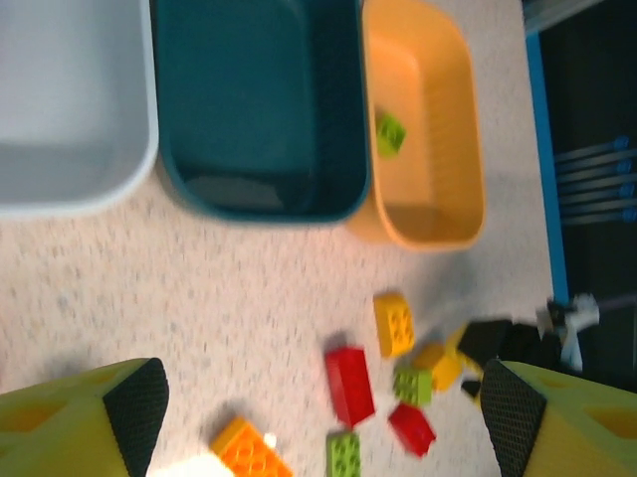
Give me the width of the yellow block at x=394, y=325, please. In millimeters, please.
About 35 millimeters.

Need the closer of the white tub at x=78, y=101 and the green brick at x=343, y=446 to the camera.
The white tub is the nearer one.

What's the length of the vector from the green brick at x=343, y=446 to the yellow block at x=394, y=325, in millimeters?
They're about 119 millimeters apart.

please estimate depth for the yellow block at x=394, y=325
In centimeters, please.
About 38.0 centimeters from the camera.

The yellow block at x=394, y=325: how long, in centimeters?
6.0 centimeters.

